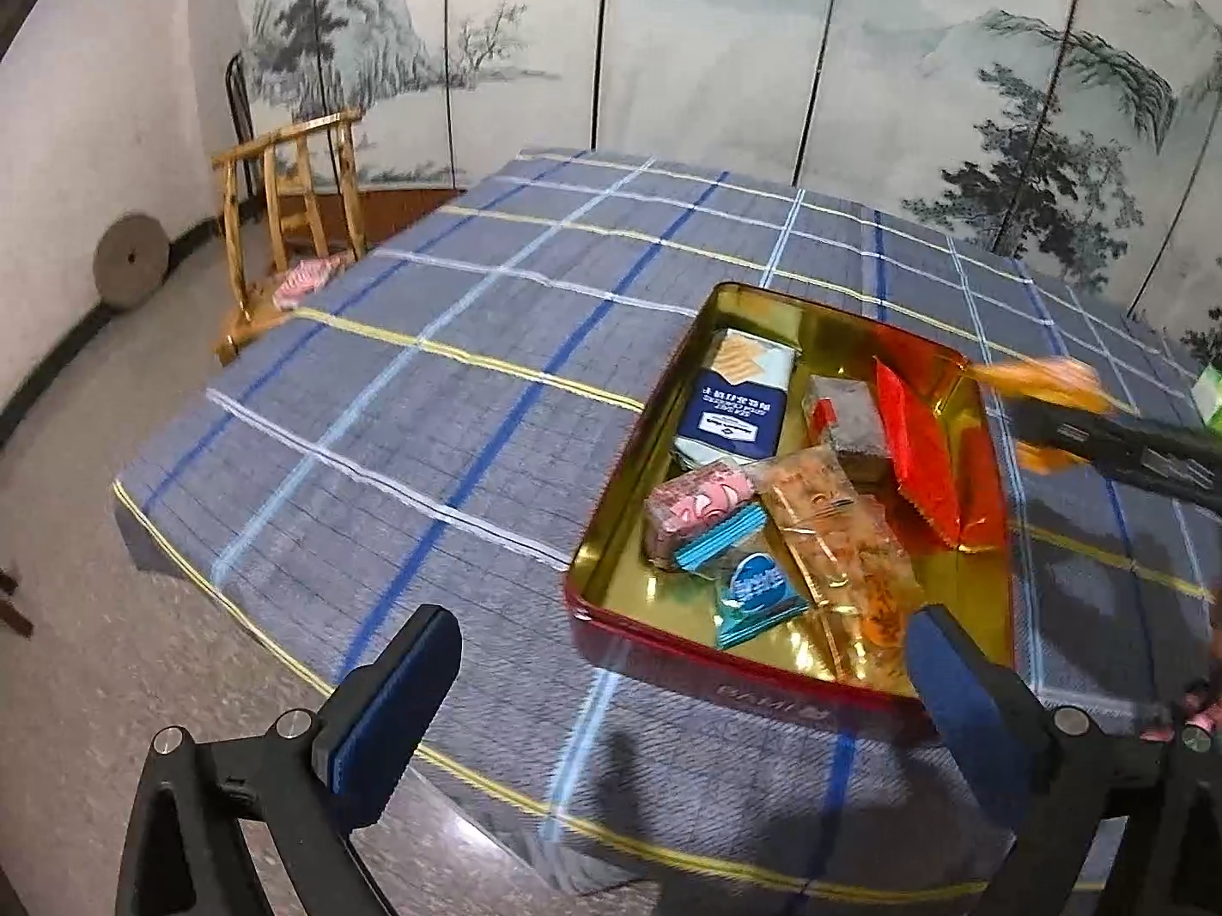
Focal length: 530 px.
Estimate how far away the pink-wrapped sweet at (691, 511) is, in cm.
22.4
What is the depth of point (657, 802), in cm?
16.7
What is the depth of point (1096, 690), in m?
0.203
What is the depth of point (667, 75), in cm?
95.9
